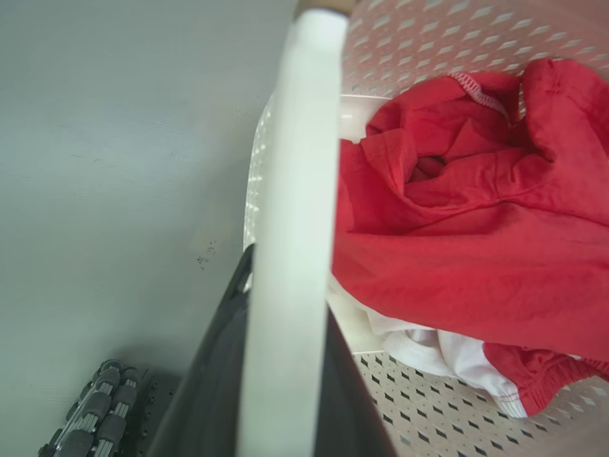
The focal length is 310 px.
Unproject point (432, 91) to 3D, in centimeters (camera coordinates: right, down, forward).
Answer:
(7.6, -8.2, 19.3)

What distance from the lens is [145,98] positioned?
302 millimetres

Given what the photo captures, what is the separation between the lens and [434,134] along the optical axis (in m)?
0.197

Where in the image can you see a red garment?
(500,209)

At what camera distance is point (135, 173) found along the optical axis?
29.7 centimetres

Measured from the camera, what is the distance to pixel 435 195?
17.3 centimetres

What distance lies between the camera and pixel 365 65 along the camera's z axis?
18.2 centimetres

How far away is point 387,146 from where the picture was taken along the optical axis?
0.572 ft

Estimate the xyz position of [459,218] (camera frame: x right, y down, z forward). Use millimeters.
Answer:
(80, -5, 168)

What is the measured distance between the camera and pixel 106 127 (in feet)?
0.988

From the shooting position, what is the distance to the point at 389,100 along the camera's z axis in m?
0.204
